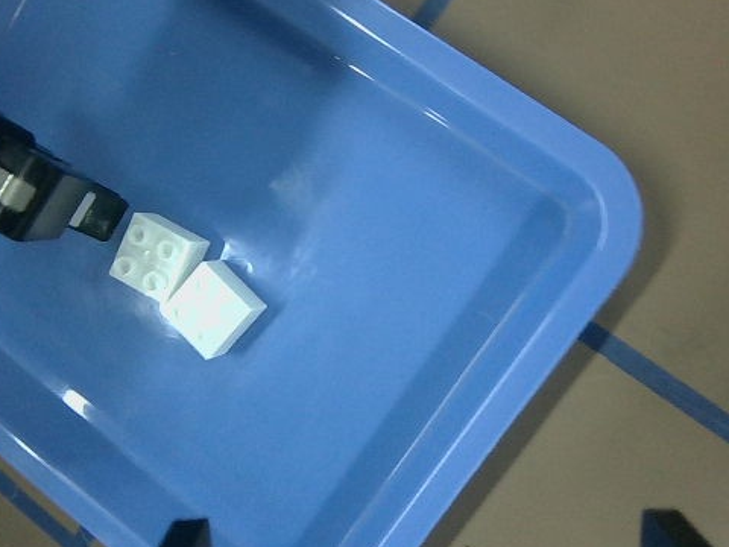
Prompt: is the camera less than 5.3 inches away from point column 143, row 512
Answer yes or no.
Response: no

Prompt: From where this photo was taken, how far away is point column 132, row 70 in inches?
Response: 13 inches

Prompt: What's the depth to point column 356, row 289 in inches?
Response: 12 inches

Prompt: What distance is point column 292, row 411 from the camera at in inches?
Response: 13 inches

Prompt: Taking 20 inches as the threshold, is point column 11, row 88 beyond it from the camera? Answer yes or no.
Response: no

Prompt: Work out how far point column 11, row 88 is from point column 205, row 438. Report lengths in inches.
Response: 8 inches

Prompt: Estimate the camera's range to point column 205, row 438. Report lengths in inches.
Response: 13 inches

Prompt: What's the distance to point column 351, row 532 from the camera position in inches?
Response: 13 inches

